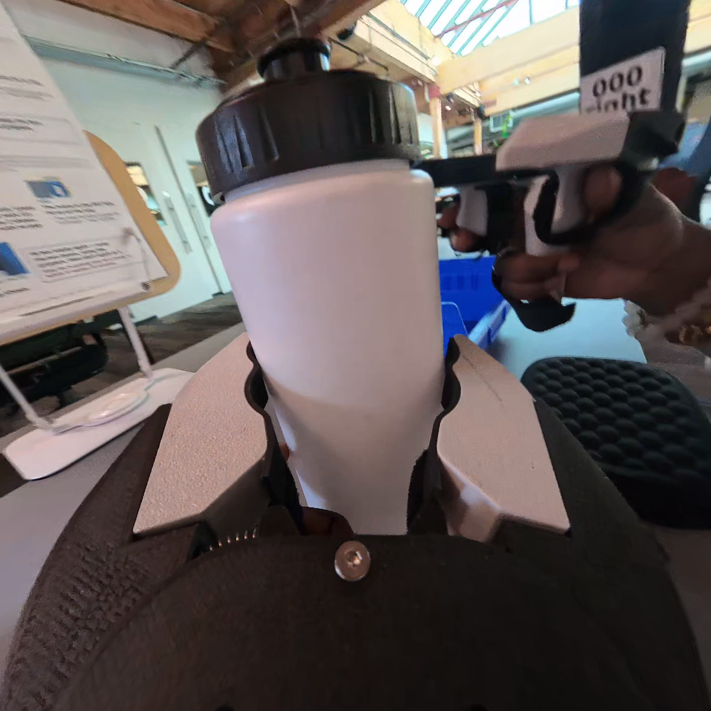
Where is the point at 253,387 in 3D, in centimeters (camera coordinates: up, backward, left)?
(-1.0, -9.5, 3.2)

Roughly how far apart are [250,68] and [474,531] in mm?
6254

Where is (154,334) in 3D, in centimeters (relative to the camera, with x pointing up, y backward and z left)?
(25.5, -356.9, 239.9)

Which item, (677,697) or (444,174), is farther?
(444,174)

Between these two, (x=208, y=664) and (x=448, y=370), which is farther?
(x=448, y=370)

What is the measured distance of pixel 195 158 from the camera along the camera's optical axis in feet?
14.762

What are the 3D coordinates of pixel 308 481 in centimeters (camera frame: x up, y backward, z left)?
(-4.9, -11.7, 1.8)

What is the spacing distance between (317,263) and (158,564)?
0.224ft

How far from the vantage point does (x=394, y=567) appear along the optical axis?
49 millimetres

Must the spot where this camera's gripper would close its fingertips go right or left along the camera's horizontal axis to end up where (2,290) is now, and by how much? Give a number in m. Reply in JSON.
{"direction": "left", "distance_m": 0.387}

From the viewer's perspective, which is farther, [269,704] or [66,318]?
[66,318]

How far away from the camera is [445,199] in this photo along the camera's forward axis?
192mm

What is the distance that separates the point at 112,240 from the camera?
0.415 metres

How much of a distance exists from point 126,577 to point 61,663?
0.035ft

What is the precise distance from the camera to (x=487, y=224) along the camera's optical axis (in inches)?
7.60

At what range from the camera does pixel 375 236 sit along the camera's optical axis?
7.4 cm

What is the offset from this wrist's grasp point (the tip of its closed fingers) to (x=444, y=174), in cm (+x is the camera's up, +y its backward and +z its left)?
(9.2, -2.3, -5.0)

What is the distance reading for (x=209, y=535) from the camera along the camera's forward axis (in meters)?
0.060

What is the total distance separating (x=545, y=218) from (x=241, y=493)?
0.173 metres

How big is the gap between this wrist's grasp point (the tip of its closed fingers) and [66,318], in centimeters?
41.3

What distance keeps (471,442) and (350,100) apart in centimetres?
8.5

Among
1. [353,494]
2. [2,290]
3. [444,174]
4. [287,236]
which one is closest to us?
[287,236]

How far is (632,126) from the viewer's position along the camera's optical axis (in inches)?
4.41

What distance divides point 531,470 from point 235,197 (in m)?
0.100

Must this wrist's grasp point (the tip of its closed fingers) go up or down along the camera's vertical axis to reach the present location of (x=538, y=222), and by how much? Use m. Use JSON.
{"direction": "up", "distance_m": 0.056}

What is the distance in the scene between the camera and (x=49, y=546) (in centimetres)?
24.9

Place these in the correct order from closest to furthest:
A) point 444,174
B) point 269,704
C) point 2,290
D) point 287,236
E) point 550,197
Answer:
point 269,704, point 287,236, point 550,197, point 444,174, point 2,290
